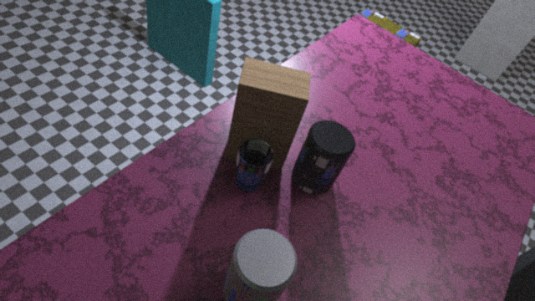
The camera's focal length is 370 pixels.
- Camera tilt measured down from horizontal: 49°
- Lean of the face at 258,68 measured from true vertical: 90°
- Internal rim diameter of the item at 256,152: 5.0 cm
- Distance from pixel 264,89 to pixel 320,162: 13.9 cm
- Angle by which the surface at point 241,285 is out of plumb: 1°
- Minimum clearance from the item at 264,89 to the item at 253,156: 0.8 cm
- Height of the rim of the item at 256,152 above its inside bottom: 6.9 cm
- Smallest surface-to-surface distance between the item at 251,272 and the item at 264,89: 17.3 cm
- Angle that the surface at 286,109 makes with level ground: 90°
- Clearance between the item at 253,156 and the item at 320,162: 5.0 cm
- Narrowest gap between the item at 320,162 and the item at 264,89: 1.8 cm
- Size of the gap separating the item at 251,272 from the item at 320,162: 15.0 cm
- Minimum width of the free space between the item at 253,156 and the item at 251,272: 11.4 cm
